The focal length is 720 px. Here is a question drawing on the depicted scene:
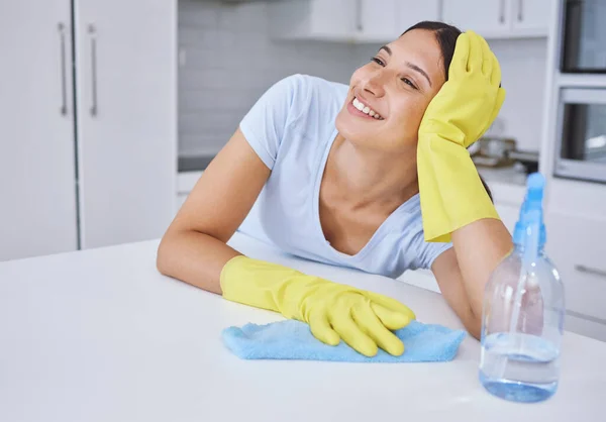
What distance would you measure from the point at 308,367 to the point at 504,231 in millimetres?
426

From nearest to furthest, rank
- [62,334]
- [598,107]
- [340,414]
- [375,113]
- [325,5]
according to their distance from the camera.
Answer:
[340,414], [62,334], [375,113], [598,107], [325,5]

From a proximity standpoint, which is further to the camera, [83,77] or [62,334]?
[83,77]

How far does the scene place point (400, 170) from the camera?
1434 millimetres

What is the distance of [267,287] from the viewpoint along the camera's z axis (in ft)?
3.76

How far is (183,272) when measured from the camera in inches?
49.6

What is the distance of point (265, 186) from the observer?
157 centimetres

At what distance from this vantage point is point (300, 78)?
5.14 feet

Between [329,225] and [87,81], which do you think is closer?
[329,225]

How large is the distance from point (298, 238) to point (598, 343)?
629 millimetres

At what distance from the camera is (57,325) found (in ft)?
3.39

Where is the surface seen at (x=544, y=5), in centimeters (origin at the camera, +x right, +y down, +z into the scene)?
(100, -85, 296)

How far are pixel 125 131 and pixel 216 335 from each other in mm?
2093

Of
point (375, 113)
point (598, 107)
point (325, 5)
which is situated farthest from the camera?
point (325, 5)

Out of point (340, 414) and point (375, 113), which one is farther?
point (375, 113)

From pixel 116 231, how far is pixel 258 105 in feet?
5.44

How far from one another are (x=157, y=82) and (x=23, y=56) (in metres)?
0.55

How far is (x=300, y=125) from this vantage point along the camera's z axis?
152 cm

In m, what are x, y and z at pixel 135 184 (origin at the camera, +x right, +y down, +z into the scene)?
(-0.71, -0.11, 3.02)

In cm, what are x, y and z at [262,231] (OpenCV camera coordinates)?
(-9, 5, 163)

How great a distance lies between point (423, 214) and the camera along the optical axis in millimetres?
1182

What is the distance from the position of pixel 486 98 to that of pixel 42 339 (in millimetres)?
823

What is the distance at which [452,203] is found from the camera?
3.75ft
